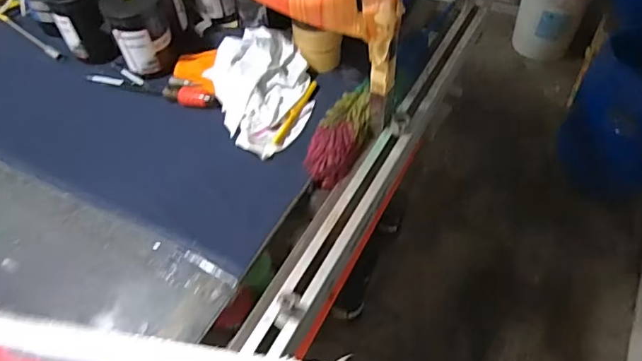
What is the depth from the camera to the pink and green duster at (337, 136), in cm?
90.7
